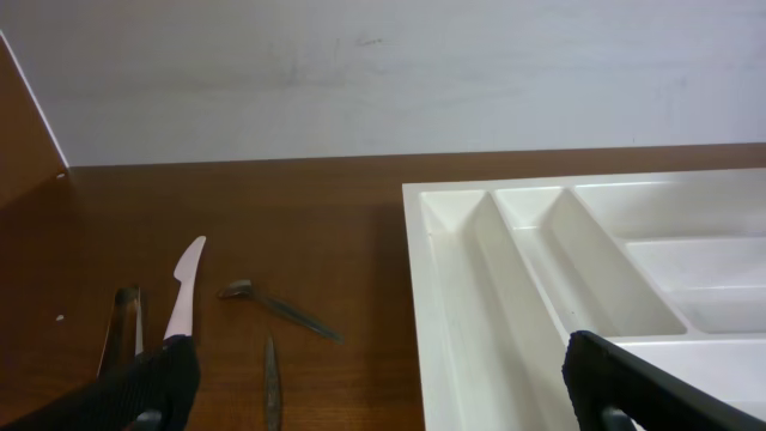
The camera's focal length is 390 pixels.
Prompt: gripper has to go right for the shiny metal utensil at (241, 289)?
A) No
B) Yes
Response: A

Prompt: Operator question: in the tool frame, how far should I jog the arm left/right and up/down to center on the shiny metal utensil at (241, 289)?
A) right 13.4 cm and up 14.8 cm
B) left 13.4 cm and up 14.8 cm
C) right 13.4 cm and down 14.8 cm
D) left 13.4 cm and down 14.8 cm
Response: D

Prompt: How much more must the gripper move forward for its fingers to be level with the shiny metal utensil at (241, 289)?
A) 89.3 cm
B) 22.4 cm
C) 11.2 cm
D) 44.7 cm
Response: B

